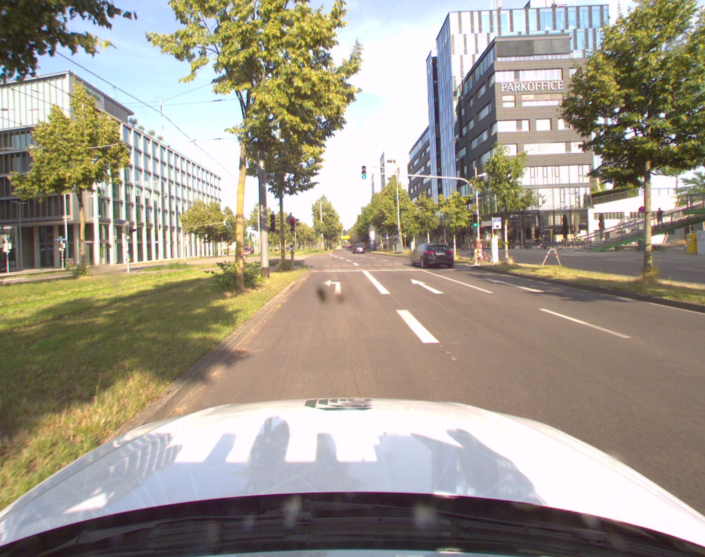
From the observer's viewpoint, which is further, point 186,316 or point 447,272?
point 447,272

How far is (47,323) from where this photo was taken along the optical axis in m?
8.25

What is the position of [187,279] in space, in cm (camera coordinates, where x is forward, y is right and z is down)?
(1817, -746, 1)

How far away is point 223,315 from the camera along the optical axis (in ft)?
26.2

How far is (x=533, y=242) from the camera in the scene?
170ft

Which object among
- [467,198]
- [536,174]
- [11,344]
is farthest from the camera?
[536,174]

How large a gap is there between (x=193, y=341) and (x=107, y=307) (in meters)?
5.92

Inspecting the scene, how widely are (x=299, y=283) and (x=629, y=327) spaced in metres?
10.4

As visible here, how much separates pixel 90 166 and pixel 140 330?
55.2ft

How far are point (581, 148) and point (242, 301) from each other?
11.6 meters

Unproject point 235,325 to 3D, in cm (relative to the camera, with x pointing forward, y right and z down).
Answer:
(680, -195, 75)

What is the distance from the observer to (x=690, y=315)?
8479mm

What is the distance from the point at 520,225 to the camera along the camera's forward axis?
55457 mm

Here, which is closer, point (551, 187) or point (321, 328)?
point (321, 328)

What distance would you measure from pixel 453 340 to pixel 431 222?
34153 millimetres

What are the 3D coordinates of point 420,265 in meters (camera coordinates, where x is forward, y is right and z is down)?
(26.93, 4.36, -0.92)

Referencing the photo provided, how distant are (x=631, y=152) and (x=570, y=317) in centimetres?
766

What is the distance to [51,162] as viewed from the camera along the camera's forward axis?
63.6 ft

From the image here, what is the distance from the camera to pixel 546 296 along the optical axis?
11.4m

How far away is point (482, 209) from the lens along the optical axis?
2556cm

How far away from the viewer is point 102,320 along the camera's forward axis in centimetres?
835

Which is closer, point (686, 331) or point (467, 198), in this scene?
point (686, 331)

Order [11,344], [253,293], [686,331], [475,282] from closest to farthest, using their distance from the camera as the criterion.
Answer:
[11,344] < [686,331] < [253,293] < [475,282]
